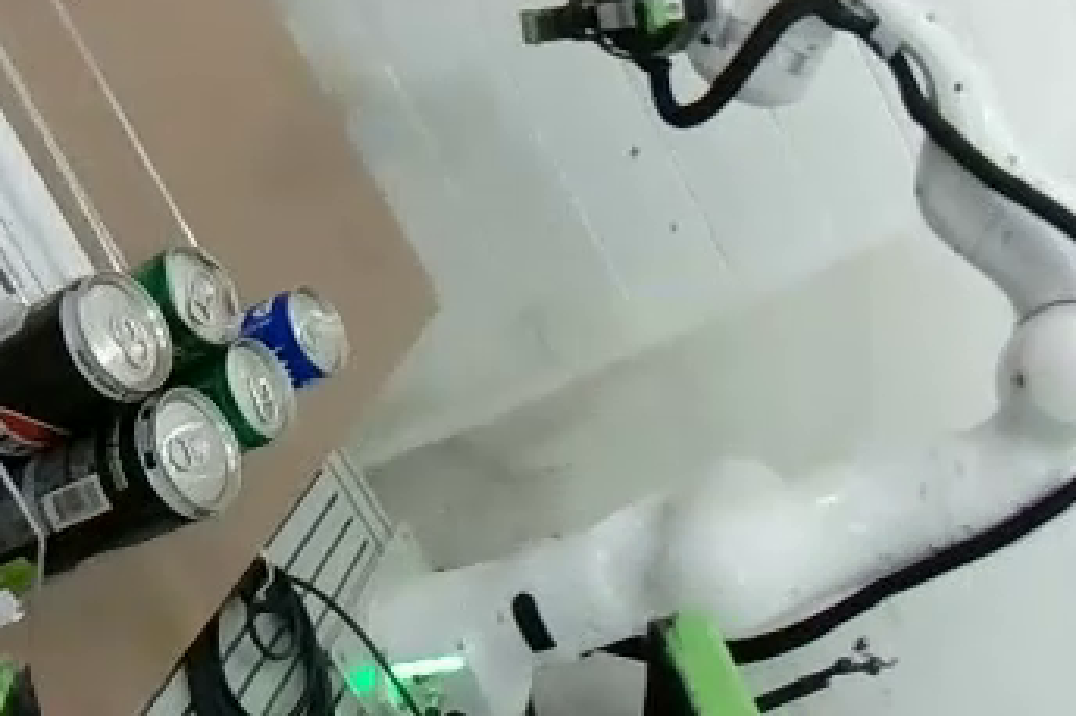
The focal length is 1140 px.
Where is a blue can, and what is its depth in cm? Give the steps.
Pixel: (301, 326)
Endpoints: (267, 300), (336, 369)
Size in pixels = sqrt((336 - 267)^2 + (369 - 300)^2) = 98 px
Real size ≈ 5.1 cm
Distance from the camera = focal length * real size / size in pixels = 1140 * 5.1 / 98 = 59.3 cm
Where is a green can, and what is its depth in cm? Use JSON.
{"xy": [245, 383], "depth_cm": 52.4}
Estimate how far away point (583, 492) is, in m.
2.20
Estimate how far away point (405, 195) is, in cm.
214.0
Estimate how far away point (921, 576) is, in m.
0.79
